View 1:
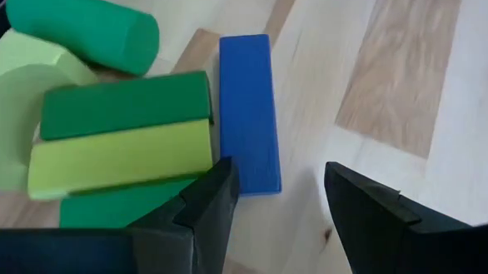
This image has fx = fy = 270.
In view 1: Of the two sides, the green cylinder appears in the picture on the left.
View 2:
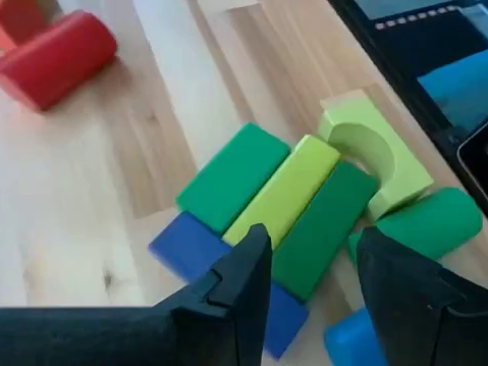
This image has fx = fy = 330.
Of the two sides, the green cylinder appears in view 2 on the right.
